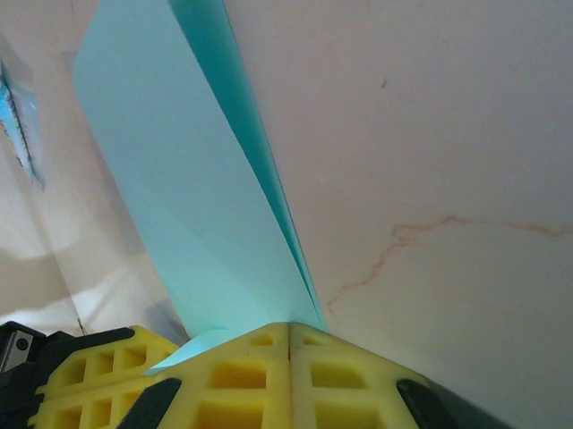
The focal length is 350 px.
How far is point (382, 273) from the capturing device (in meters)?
0.06

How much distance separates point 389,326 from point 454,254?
0.072 feet

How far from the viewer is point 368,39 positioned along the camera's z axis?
0.05m

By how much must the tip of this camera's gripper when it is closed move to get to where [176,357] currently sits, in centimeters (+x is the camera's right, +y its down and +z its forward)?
(-4.3, 2.2, 4.2)

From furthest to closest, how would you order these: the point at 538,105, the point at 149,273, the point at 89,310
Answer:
the point at 89,310 > the point at 149,273 > the point at 538,105

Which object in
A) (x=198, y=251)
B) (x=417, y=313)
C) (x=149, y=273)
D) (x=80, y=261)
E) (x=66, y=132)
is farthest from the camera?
(x=80, y=261)

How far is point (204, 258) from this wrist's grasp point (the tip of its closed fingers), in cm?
4.5

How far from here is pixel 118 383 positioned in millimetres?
136

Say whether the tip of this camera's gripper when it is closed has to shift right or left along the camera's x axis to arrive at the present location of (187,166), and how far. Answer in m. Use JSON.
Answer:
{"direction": "left", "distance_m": 0.031}

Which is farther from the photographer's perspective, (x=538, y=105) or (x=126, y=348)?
(x=126, y=348)

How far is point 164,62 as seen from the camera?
98mm

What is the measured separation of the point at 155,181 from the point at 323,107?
0.09 meters

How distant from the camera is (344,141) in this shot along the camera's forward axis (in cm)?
6.1

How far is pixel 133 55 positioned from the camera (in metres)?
0.11

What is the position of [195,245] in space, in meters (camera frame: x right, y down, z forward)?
(-0.031, 0.011, 0.124)

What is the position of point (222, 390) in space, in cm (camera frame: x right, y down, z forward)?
(-1.1, 3.0, 6.1)

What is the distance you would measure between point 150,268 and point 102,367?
0.05m

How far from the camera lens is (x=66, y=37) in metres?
0.16

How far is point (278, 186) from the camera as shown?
0.256 ft

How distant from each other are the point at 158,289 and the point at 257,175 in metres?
0.13

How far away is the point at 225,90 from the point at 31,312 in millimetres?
739

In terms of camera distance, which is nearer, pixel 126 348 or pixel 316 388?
pixel 316 388

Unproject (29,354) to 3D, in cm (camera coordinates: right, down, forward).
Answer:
(-12.6, 6.9, 17.2)

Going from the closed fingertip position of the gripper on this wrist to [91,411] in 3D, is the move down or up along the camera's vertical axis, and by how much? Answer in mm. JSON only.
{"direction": "down", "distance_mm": 39}

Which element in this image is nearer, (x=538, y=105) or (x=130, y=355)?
(x=538, y=105)

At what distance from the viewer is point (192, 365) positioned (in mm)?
68

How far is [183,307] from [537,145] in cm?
14.7
